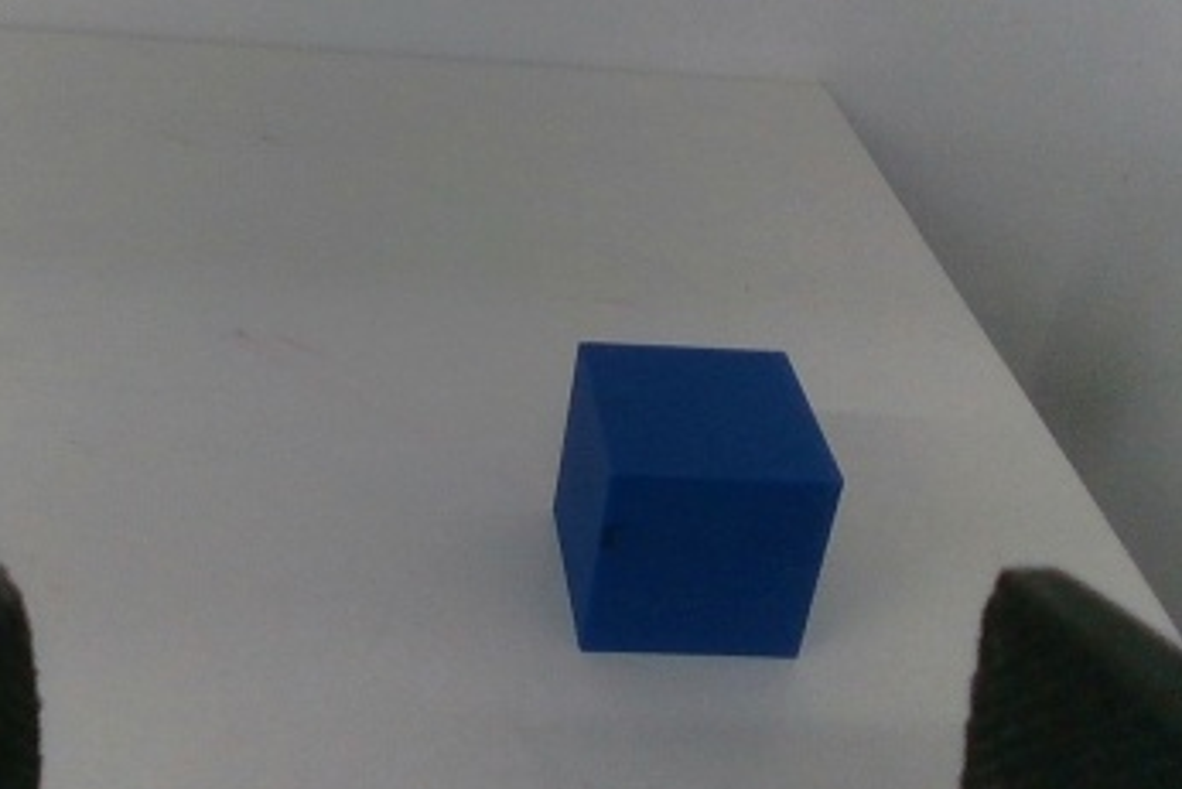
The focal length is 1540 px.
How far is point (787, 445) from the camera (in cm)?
33.1
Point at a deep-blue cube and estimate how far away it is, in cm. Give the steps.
Pixel: (698, 476)
Opposite edges: (690, 652), (705, 348)
Span in pixels = sqrt((705 - 690)**2 + (652 - 348)**2) = 304 px
True span ~ 6.8 cm
Depth = focal length * true span / span in pixels = 1540 * 6.8 / 304 = 34.4 cm
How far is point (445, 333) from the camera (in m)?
0.455
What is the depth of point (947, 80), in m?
0.654
